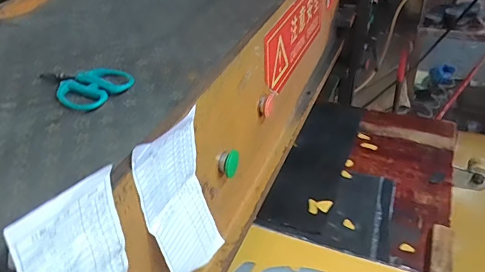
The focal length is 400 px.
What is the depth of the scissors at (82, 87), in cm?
51.2
